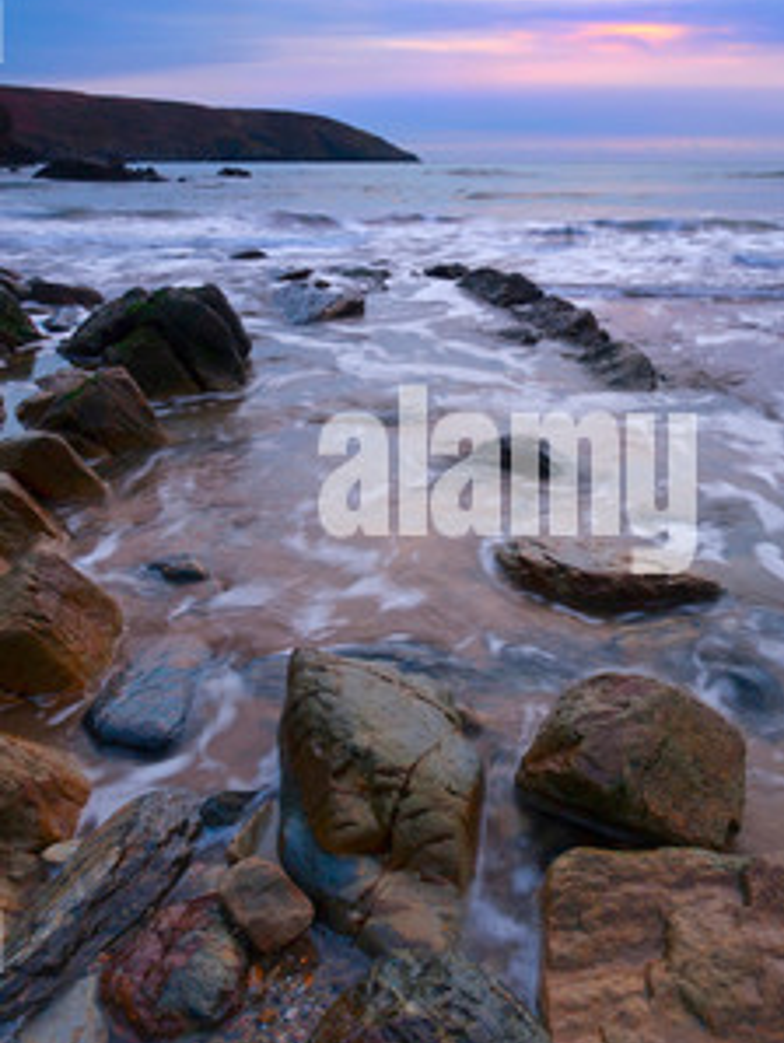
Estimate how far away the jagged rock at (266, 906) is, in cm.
221.7
